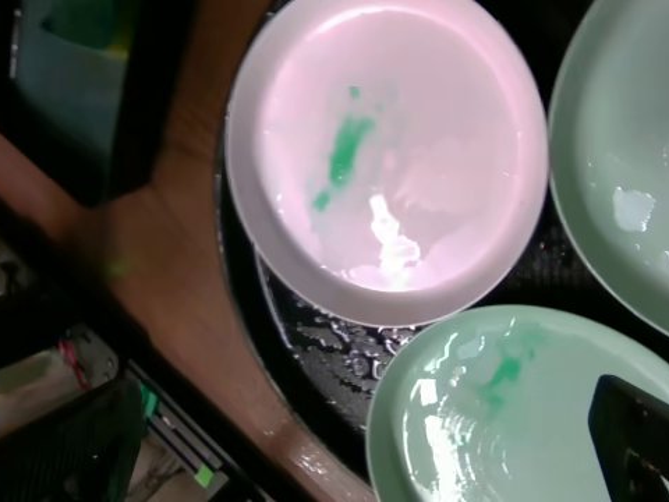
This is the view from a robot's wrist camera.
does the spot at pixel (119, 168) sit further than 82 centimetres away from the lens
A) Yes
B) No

B

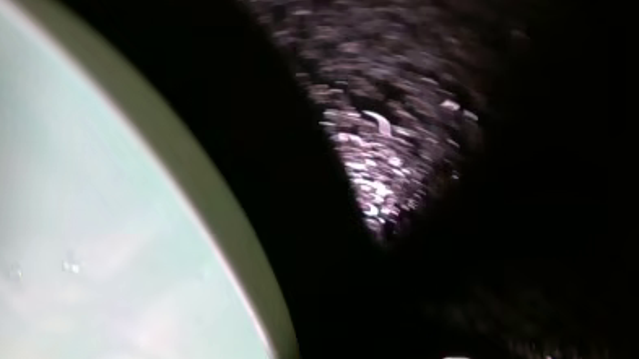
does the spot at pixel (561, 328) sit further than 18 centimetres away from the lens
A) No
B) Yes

A

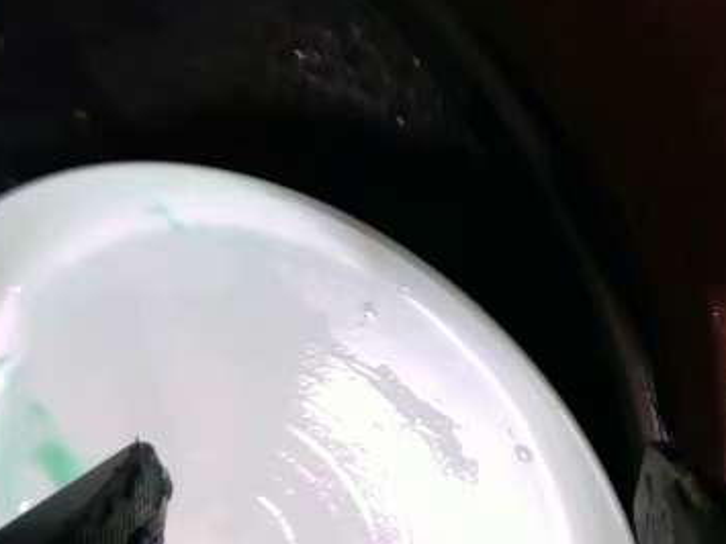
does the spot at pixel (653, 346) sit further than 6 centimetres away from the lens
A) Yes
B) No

A

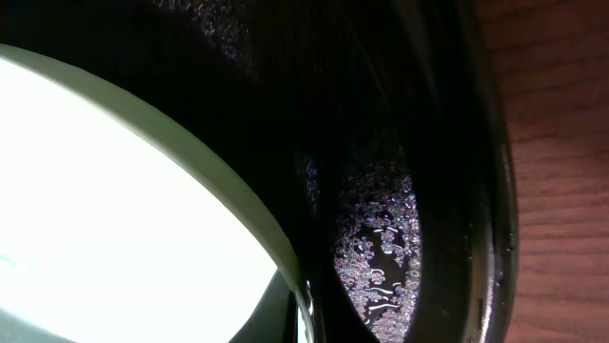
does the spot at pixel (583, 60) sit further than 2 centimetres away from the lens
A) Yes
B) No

A

